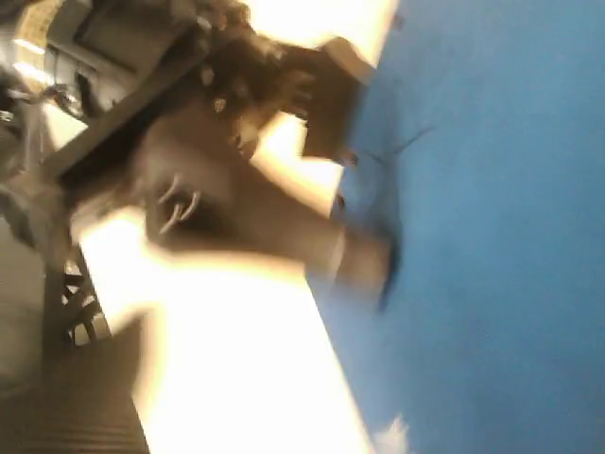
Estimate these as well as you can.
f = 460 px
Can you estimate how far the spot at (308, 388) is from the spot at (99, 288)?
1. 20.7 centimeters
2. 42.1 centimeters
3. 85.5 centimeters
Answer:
1
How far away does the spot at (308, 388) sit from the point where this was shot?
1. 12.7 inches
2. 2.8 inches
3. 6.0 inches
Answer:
1
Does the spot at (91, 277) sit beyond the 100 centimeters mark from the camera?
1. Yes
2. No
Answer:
2
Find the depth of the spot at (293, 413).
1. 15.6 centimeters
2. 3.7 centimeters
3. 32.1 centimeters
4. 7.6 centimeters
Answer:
3
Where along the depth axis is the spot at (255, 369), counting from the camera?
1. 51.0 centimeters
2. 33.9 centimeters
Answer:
2
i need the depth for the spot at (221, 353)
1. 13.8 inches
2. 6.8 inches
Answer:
1
